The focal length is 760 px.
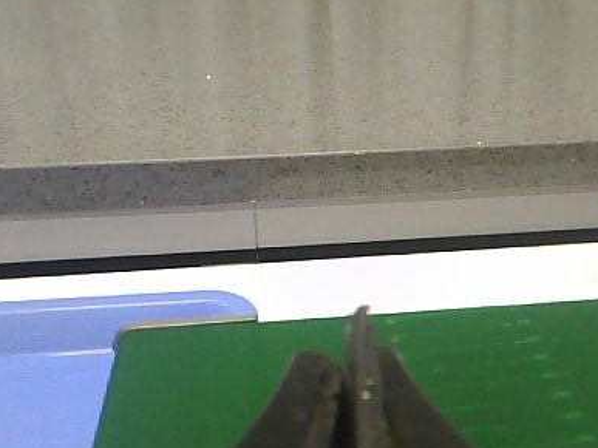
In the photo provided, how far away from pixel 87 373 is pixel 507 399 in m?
0.271

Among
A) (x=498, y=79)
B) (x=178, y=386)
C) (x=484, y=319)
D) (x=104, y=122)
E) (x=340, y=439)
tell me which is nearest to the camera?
(x=340, y=439)

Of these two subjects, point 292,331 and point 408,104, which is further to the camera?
point 408,104

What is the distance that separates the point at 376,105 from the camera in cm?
63.5

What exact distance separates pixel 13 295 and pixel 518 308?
0.363m

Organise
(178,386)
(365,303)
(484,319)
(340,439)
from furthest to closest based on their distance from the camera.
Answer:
1. (365,303)
2. (484,319)
3. (178,386)
4. (340,439)

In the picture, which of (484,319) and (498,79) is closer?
(484,319)

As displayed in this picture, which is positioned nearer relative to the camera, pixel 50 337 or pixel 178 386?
pixel 178 386

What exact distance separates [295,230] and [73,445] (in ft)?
0.751

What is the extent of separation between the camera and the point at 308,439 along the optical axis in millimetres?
83

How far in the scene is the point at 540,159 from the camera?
22.24 inches

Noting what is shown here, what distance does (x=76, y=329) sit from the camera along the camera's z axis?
0.510 meters

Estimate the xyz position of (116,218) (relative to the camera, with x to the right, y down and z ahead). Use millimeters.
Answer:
(-136, -4, 581)

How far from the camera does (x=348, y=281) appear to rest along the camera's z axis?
1.892ft

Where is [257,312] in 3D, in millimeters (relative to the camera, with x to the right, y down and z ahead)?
(-27, 57, 493)

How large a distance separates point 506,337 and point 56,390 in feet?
0.909

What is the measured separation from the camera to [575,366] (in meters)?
0.384

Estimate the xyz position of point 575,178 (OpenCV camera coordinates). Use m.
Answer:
(0.212, -0.035, 0.575)

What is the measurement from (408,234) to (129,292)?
0.218 meters

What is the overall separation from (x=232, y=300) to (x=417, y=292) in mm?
144

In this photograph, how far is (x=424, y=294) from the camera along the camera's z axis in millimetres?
562

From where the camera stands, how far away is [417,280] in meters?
0.578

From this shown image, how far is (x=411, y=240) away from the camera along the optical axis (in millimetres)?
603
